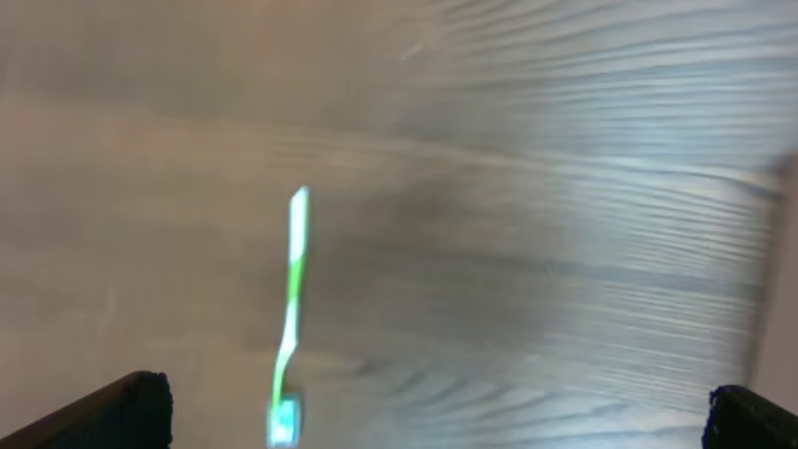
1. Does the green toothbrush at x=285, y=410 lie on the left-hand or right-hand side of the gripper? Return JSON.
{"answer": "left"}
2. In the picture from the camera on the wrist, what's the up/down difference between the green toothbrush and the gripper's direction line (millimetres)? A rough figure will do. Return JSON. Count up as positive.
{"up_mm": -250}
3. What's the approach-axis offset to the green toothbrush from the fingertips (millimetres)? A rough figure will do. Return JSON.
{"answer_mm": 240}
